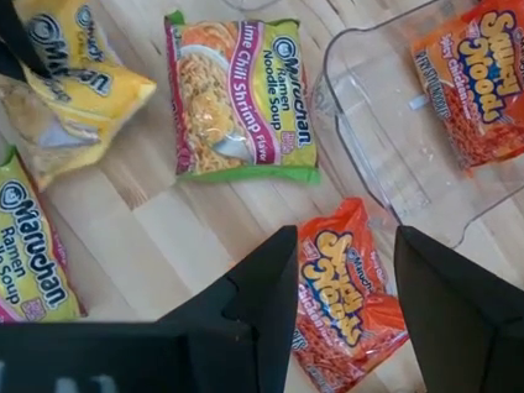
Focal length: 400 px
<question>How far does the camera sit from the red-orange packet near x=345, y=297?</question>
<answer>31.7 cm.</answer>
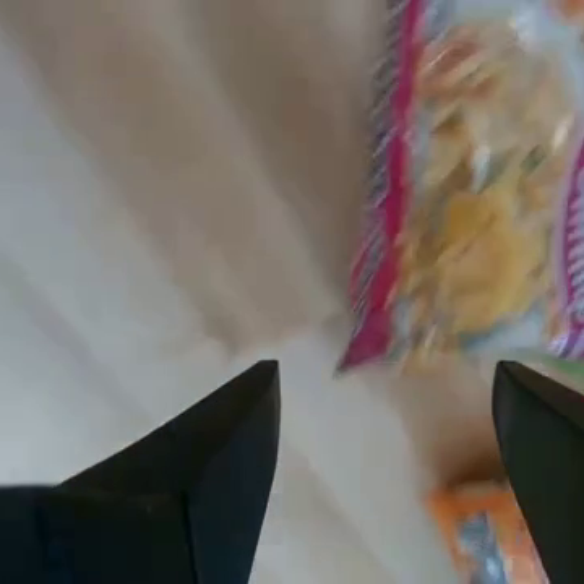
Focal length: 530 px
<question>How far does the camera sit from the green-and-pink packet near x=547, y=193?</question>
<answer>12.9 cm.</answer>
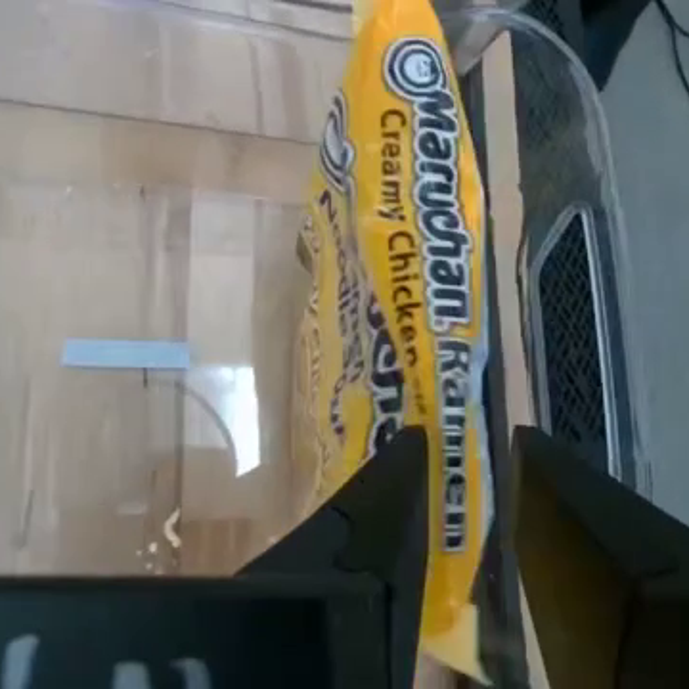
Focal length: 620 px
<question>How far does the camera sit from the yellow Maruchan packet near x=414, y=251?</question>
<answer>12.0 cm.</answer>
